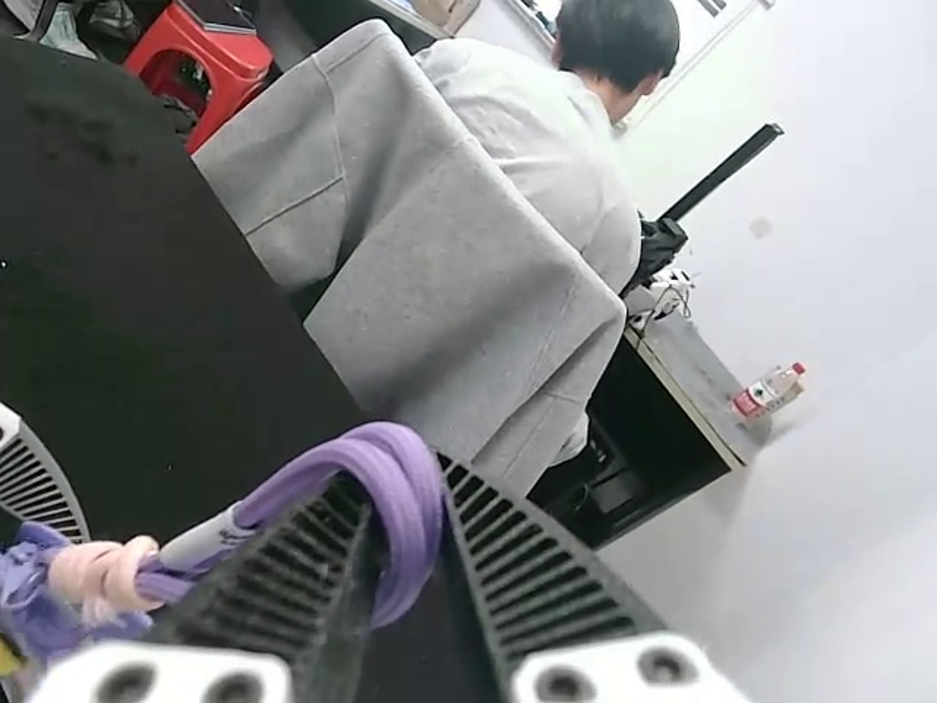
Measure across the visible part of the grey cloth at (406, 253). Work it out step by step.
True span ≈ 54.9 cm
Edges: (267, 91), (565, 440)
Span in the image = √((565 − 267)² + (440 − 91)²) = 459 px
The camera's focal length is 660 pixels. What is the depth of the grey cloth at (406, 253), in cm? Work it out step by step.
Depth = focal length × true span ÷ span in the image = 660 × 54.9 ÷ 459 = 78.9 cm
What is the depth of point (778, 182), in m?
2.055
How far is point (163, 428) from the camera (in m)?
0.494
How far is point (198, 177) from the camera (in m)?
0.725
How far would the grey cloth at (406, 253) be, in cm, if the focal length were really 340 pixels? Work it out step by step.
Depth = focal length × true span ÷ span in the image = 340 × 54.9 ÷ 459 = 40.7 cm
